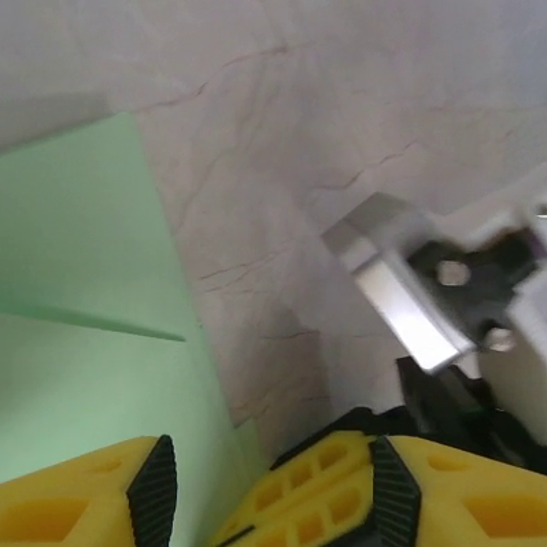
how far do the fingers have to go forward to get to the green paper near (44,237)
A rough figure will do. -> 4 centimeters along the approach axis.
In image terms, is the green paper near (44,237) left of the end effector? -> yep
